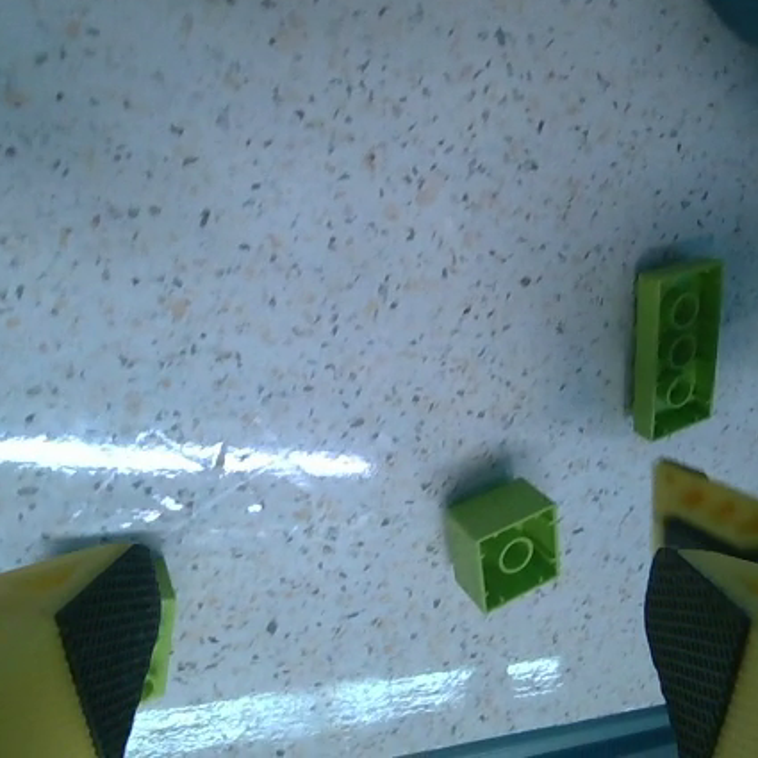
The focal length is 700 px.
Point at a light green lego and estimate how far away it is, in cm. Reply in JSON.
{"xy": [680, 295], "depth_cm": 24.0}
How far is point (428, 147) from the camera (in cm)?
19.5
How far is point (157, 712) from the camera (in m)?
0.21
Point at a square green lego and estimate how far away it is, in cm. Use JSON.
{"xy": [502, 534], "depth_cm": 22.9}
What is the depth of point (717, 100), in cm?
23.8
